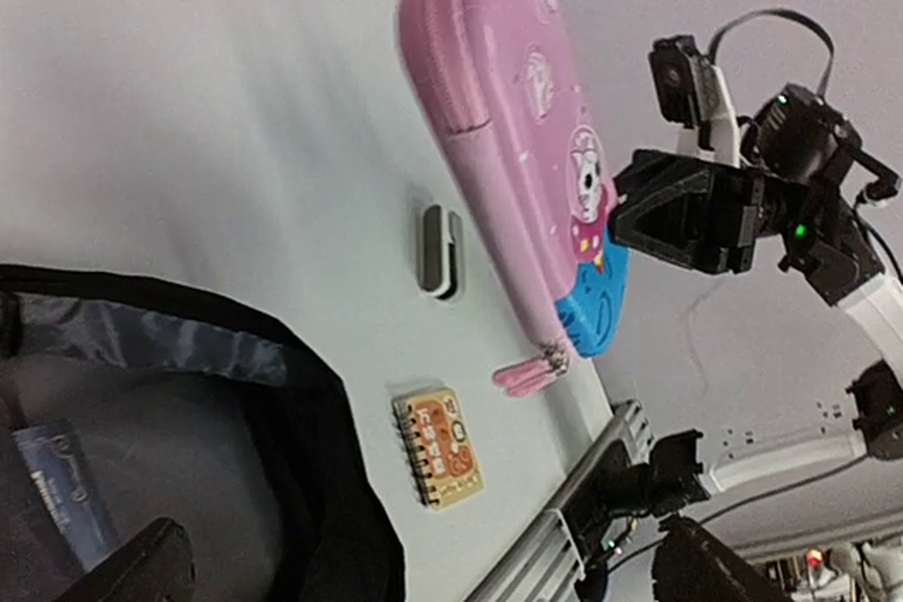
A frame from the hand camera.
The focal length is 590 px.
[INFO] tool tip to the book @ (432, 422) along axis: 34.1 centimeters
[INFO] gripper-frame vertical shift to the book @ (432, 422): 27.3 centimeters down
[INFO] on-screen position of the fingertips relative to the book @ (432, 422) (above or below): below
